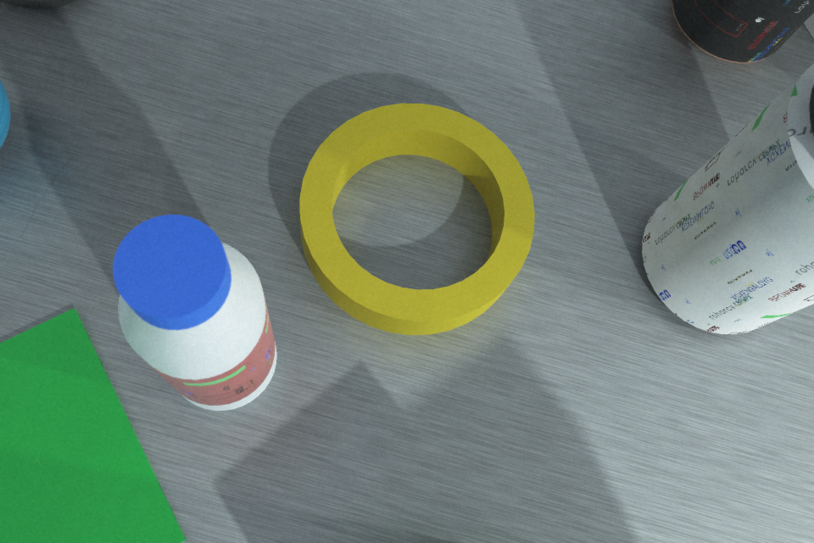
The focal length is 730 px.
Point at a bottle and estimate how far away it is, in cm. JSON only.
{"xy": [195, 311], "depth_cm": 19.6}
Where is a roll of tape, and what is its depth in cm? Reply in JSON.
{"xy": [446, 147], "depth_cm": 33.9}
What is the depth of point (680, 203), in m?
0.310
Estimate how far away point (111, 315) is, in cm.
31.1
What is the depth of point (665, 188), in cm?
36.2
